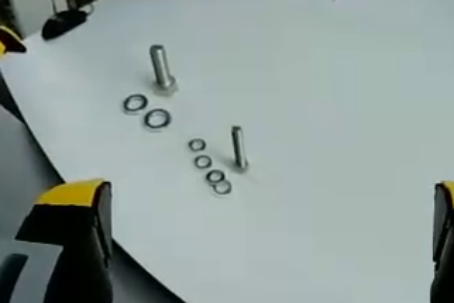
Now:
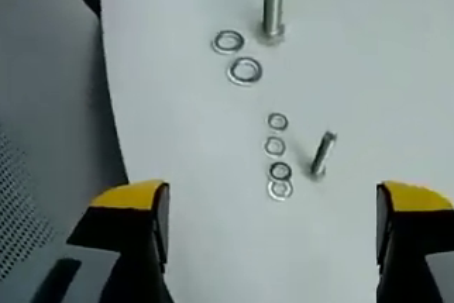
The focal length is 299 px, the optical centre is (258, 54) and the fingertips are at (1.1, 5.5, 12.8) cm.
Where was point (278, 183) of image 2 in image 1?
[218, 185]
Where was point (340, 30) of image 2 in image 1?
[219, 64]
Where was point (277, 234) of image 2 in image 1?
[234, 219]
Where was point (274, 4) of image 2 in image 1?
[160, 62]
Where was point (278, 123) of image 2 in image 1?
[198, 145]
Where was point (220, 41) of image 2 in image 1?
[128, 105]
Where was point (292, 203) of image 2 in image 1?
[234, 195]
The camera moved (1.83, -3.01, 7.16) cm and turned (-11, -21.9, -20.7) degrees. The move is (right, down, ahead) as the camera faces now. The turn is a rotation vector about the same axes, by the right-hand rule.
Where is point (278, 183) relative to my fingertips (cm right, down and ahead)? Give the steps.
In image 1: (218, 185)
Lens distortion: significant, but it mostly cancels in the depth
Without the rotation = (218, 185) rotated by (11, 21.9, 20.7) degrees = (299, 121)
Shift in y = 121 − 183 = -62 px
Pixels from centre = 121 − 54 = 67 px
Depth = (focal length × move down − pixels from centre × move ahead) / shift = (299 × (-3.01) − 67 × 7.16) / (-62) = (-899.99 − 479.72) / (-62) = -1379.71 / (-62) = 22.3 cm
Right of the camera ≈ 1.6 cm
Down from the camera ≈ 10.3 cm
Offset = (right, down, depth) − fingertips = (1.6, 10.3, 22.3) − (1.1, 5.5, 12.8) = (0.5, 4.8, 9.5) cm
Between the fingers? no
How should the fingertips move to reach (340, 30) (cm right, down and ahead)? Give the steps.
In image 1: (219, 64)
Lens distortion: small
Without the rotation = (219, 64) rotated by (11, 21.9, 20.7) degrees = (343, 13)
Shift in y = 13 − 30 = -17 px
Pixels from centre = 13 − 54 = -41 px
Depth = (focal length × move down − pixels from centre × move ahead) / shift = (299 × (-3.01) − (-41) × 7.16) / (-17) = (-899.99 − (-293.56)) / (-17) = -606.43 / (-17) = 35.7 cm
Right of the camera ≈ 10.0 cm
Down from the camera ≈ -3.0 cm
Offset = (right, down, depth) − fingertips = (10.0, -3.0, 35.7) − (1.1, 5.5, 12.8) = (8.9, -8.5, 22.9) cm
Between the fingers? no
